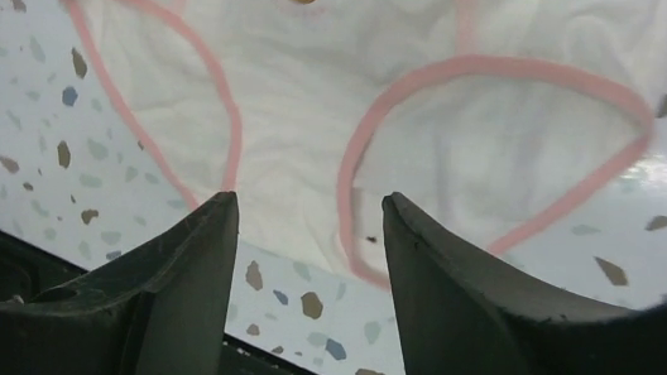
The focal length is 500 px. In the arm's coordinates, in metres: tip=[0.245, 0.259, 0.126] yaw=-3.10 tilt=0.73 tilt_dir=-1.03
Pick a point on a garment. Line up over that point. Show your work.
Garment: pixel (316, 46)
Where the gripper would land: (400, 127)
Gap right in the picture ≈ -0.044 m
Gap up in the picture ≈ 0.040 m
Picture right, in the arm's axes = (cos(yaw), sin(yaw)) = (cos(-3.10), sin(-3.10)) = (-0.999, -0.042)
Picture up, in the arm's axes = (-sin(yaw), cos(yaw)) = (0.042, -0.999)
Move = gap right × picture right + gap up × picture up = -0.044 × (-0.999, -0.042) + 0.040 × (0.042, -0.999) = (0.046, -0.038) m
Goal = tip + move = (0.245, 0.259) + (0.046, -0.038) = (0.291, 0.221) m
Length of the move = √(0.046² + (-0.038)²) = 0.060 m
Already lined up (within 0.02 m)? 0.060 ≥ 0.02, so no
